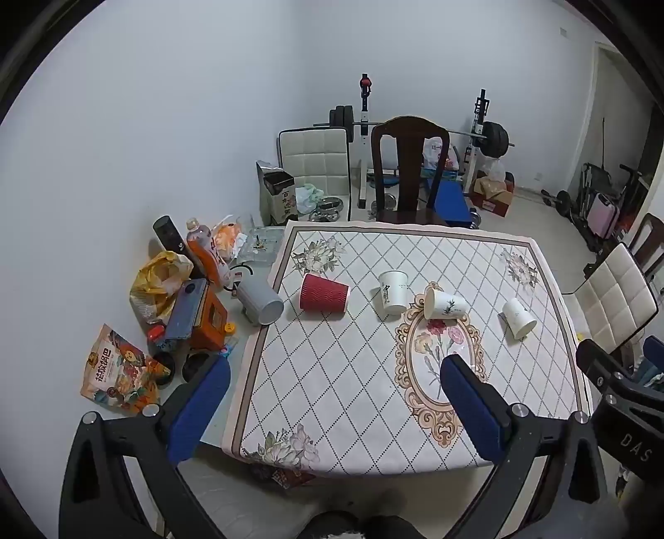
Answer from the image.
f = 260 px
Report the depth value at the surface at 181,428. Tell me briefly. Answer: About 0.065 meters from the camera.
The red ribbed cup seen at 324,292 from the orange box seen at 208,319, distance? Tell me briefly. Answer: 0.267 meters or so.
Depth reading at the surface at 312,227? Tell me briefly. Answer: It's about 0.811 meters away.
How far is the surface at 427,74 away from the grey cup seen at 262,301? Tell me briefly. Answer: I'd say 2.245 meters.
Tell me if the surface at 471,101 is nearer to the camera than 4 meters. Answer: Yes
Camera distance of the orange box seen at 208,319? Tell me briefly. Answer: 0.508 meters from the camera.
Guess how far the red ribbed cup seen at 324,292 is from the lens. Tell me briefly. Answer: Maybe 0.559 meters.
